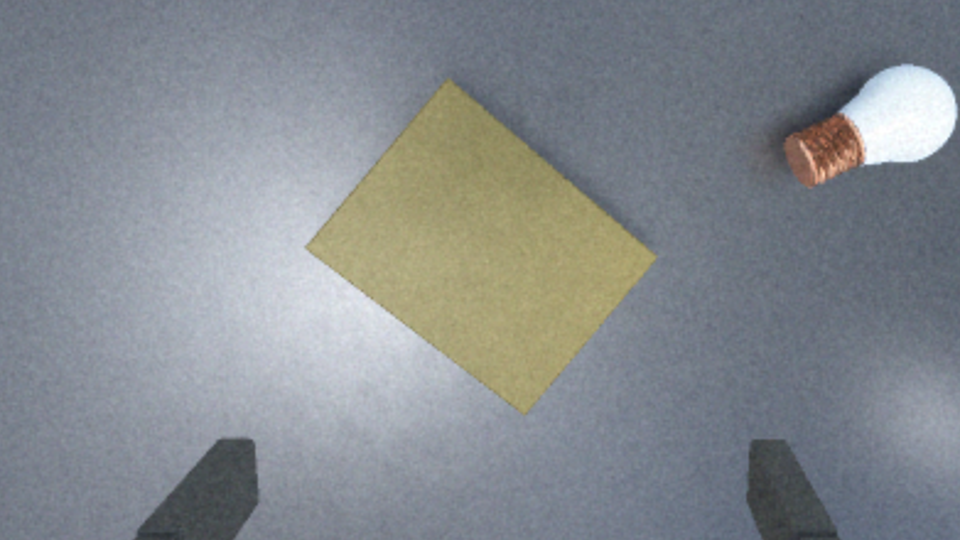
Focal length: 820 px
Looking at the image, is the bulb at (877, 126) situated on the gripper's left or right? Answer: Right
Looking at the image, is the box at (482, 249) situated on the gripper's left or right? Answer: Left
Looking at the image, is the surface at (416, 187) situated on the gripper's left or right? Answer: Left
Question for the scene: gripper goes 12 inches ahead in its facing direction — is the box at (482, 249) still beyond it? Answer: No
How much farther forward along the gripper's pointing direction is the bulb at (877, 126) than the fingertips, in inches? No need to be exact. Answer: Approximately 9 inches
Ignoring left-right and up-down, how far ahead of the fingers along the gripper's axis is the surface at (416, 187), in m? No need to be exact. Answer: Approximately 0.21 meters
